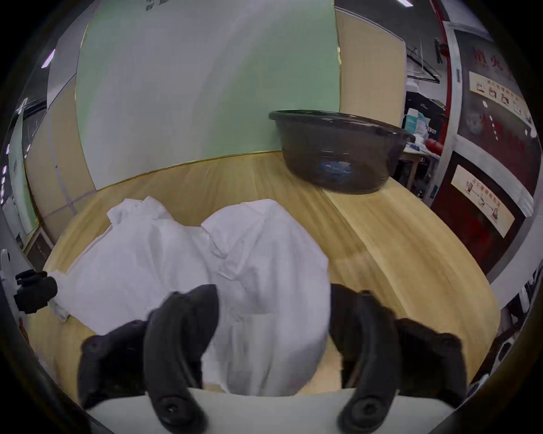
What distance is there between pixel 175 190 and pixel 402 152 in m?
0.549

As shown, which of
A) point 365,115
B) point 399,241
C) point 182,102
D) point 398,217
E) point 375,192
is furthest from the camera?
point 365,115

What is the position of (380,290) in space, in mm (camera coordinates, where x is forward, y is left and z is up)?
(152, -131, -89)

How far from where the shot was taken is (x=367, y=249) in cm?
20.2

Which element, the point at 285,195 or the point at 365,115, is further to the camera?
the point at 365,115

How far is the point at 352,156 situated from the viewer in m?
0.250

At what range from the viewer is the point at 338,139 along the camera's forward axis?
9.13 inches

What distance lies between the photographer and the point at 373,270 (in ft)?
0.574

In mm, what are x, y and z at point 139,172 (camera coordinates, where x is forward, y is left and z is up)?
(489, 533, 182)

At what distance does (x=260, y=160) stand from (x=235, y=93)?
24.8 cm

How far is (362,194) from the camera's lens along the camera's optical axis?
0.317m

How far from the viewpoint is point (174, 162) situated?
50.6cm

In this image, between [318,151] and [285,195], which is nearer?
[318,151]

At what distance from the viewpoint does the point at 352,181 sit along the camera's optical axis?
0.968 ft

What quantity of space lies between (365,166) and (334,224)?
0.134 meters

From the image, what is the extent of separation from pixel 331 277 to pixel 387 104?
2.719 feet

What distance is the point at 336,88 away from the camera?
42.2 cm

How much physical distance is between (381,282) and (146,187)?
0.618m

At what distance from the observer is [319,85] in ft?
1.360

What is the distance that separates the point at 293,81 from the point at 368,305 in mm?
599

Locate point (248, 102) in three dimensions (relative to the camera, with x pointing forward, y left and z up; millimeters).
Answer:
(435, 75, 372)

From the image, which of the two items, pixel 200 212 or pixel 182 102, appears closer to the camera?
pixel 200 212

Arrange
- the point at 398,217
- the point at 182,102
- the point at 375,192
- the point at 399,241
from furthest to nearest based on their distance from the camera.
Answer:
1. the point at 182,102
2. the point at 375,192
3. the point at 398,217
4. the point at 399,241
